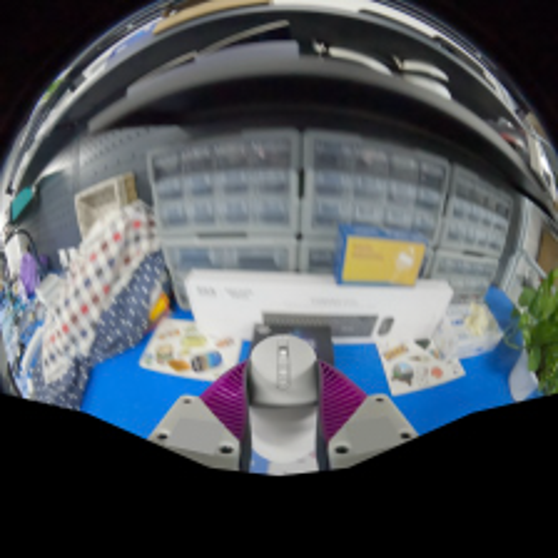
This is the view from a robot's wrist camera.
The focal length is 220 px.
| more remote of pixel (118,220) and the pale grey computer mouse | pixel (118,220) |
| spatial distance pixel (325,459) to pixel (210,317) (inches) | 15.1 |
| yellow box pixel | (379,260) |
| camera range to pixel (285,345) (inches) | 5.9 |
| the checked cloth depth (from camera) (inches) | 12.7 |
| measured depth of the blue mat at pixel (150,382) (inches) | 12.9 |
